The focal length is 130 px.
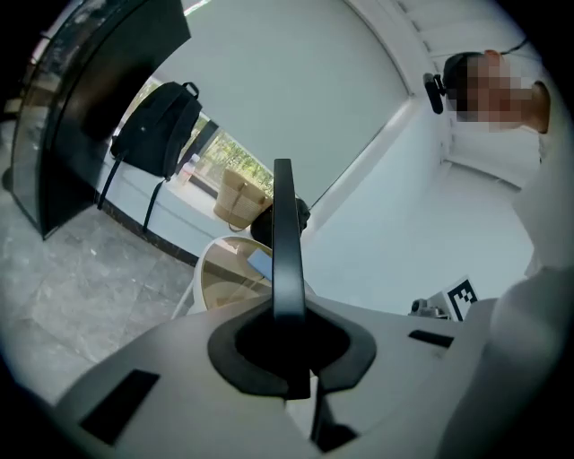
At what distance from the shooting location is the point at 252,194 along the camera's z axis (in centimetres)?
79.7

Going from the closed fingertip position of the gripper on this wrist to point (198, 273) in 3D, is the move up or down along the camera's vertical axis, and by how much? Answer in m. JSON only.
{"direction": "down", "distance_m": 0.071}

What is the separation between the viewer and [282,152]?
2.924 feet

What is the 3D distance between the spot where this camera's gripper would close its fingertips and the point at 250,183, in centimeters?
75.9

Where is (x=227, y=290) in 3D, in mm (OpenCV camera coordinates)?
(-160, 181, 333)

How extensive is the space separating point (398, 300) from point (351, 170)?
128.6 centimetres

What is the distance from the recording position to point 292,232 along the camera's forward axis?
9.9 cm

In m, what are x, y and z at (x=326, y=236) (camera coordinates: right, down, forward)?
(0.315, 0.088, 1.041)

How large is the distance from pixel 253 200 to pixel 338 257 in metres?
0.92

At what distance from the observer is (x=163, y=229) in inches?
25.69

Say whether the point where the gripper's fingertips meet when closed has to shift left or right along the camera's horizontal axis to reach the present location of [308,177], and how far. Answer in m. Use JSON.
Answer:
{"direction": "right", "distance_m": 0.165}

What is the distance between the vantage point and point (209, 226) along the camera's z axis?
727 mm

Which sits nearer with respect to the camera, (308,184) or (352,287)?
(308,184)

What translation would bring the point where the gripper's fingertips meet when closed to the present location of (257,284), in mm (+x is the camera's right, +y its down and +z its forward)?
(-105, 153, 331)

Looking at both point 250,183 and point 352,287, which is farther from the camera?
point 352,287

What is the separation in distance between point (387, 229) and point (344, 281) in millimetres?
725

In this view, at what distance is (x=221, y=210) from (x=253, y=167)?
1.601 feet

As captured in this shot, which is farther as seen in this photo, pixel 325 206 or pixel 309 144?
pixel 325 206

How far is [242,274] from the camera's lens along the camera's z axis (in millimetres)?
430

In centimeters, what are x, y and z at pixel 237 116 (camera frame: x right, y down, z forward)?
(-31.1, -69.7, 70.1)

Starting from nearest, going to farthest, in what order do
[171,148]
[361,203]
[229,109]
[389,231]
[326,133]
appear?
[171,148] → [229,109] → [326,133] → [361,203] → [389,231]

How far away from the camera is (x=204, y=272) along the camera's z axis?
32.1cm

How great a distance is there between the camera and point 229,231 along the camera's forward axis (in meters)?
0.77

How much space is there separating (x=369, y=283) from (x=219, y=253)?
60.14 inches

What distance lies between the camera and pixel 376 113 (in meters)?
0.91

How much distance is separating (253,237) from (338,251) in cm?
76.5

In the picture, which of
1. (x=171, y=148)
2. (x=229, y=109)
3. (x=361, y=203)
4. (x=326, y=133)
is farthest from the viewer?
(x=361, y=203)
